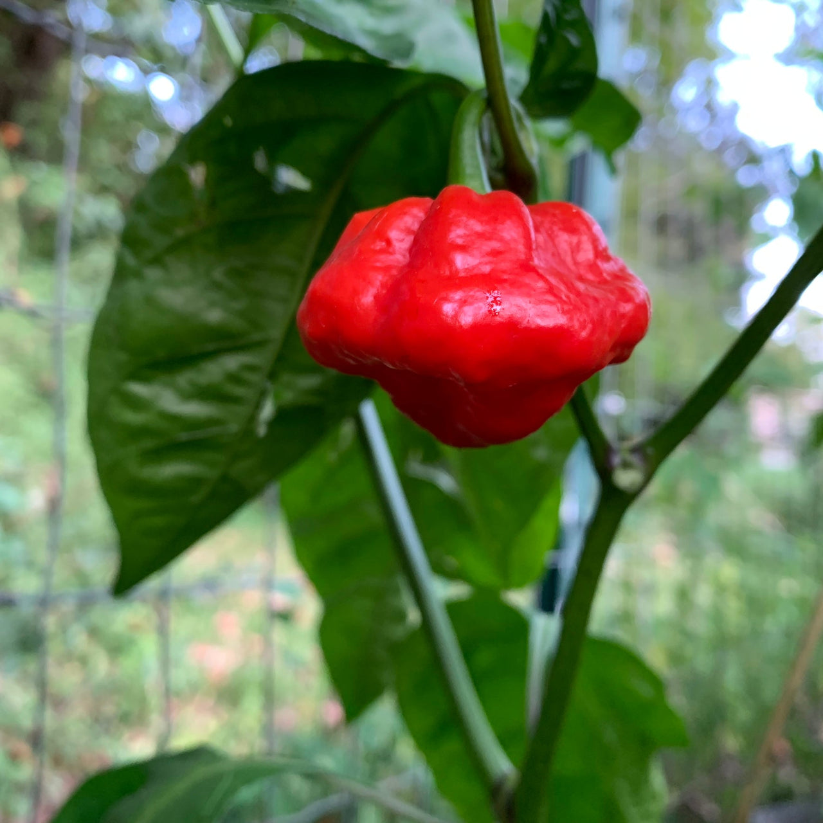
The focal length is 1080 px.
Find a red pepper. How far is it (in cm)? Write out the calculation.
Location: (475, 311)
Edge pixels: (302, 306), (648, 314)
Span in pixels = sqrt((648 - 302)^2 + (314 - 306)^2) = 346 px
Actual span ≈ 4.2 cm
Distance = focal length * actual span / span in pixels = 1080 * 4.2 / 346 = 13.1 cm
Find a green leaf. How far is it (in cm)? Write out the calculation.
Location: (244, 292)
Edge pixels: (117, 588), (355, 66)
Span in pixels = sqrt((355 - 117)^2 + (588 - 66)^2) = 574 px
Actual span ≈ 8.9 cm
Distance = focal length * actual span / span in pixels = 1080 * 8.9 / 574 = 16.7 cm
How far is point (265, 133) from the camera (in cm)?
16.4
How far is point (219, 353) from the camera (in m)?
0.169
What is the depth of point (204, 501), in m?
0.170
